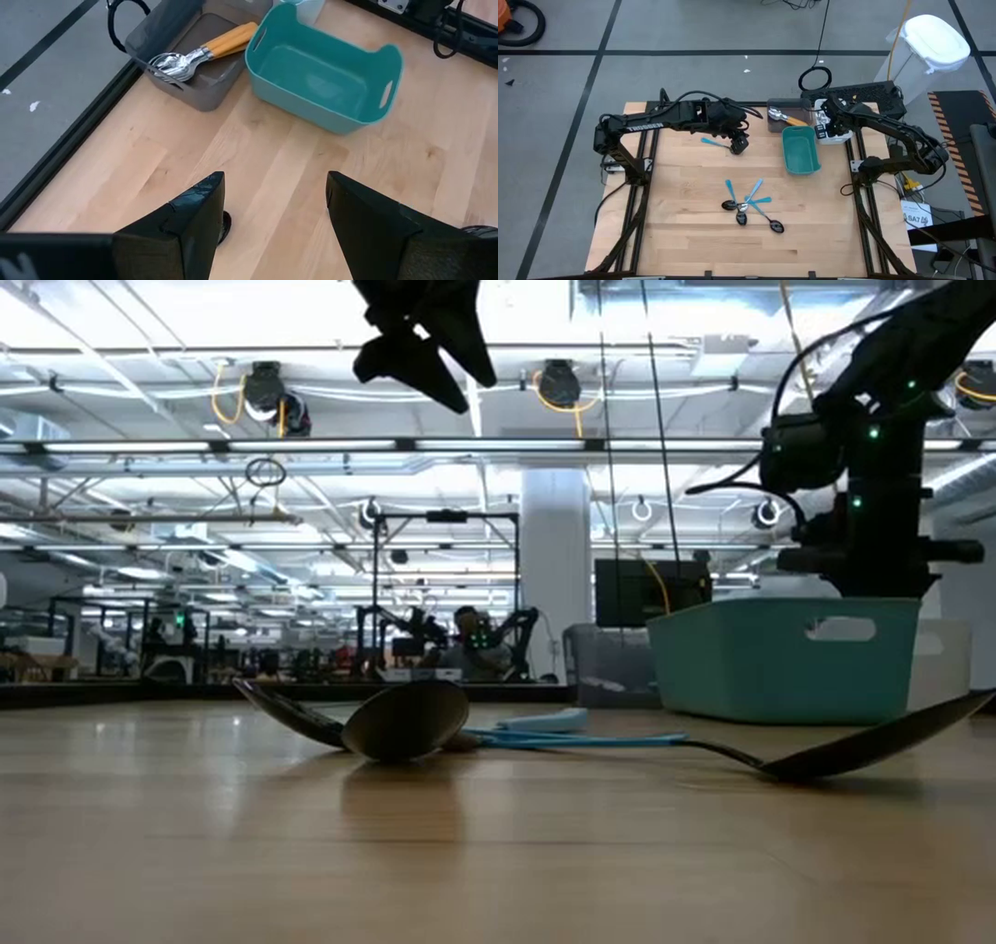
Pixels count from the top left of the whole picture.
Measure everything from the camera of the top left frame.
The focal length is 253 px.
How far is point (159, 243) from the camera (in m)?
0.05
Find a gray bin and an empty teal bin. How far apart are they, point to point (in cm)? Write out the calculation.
Gray bin: pixel (168, 31), depth ≈ 40.8 cm
Empty teal bin: pixel (323, 74), depth ≈ 42.3 cm
Offset across the image ≈ 26.4 cm
Depth offset = 42.3 − 40.8 = 1.5 cm
Distance = √(offset across the image² + depth offset²) = √(26.4² + 1.5²) = 26.4 cm
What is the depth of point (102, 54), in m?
1.40
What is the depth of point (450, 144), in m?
0.40
